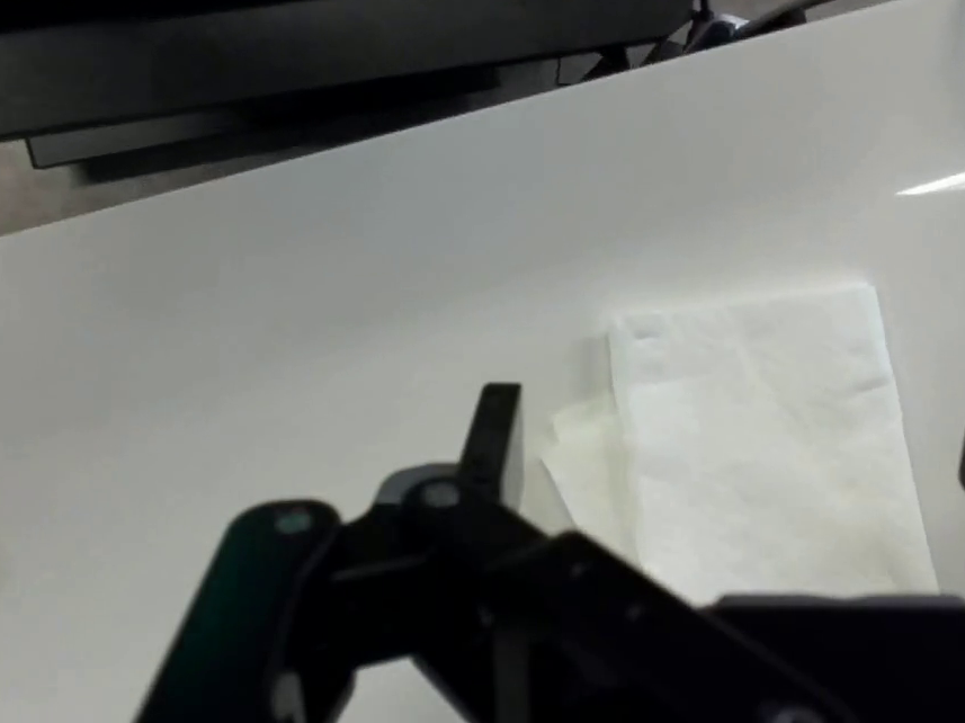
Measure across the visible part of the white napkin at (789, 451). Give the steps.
Actual size ≈ 12.4 cm
Edges: (631, 474), (903, 435)
Apparent size = √((903 − 631)² + (474 − 435)²) = 275 px
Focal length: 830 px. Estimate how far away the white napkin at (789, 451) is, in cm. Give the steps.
Depth = focal length × actual size ÷ apparent size = 830 × 12.4 ÷ 275 = 37.4 cm
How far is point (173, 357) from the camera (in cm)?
32.0
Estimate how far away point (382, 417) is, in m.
0.337
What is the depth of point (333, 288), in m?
0.329
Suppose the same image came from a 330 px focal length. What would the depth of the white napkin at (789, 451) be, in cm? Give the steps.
Depth = focal length × actual size ÷ apparent size = 330 × 12.4 ÷ 275 = 14.9 cm
